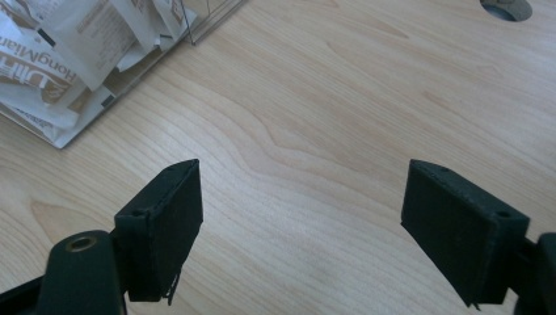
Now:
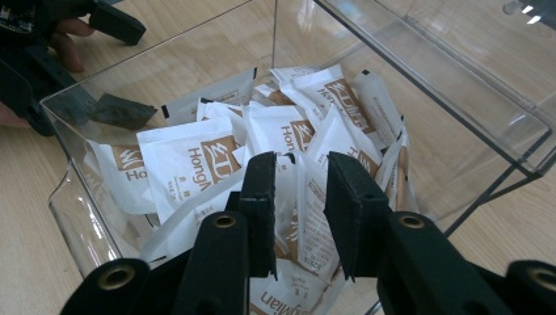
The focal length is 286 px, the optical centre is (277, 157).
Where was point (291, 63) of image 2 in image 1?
out of view
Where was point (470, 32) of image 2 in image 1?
out of view
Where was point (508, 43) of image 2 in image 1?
out of view
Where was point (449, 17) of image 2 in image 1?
out of view
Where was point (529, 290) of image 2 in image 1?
on the gripper
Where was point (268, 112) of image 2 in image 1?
out of view
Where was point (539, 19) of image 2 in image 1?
out of view
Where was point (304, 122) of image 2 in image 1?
out of view
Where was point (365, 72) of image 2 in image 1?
out of view
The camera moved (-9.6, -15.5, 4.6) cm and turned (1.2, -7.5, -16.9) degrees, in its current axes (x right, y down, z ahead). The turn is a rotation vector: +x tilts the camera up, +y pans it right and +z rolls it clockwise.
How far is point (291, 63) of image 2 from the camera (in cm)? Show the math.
Same point in image 1: out of view, so can't triangulate
Depth ≈ 20.4 cm
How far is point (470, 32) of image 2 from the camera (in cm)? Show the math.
Same point in image 1: out of view, so can't triangulate
Depth ≈ 29.3 cm
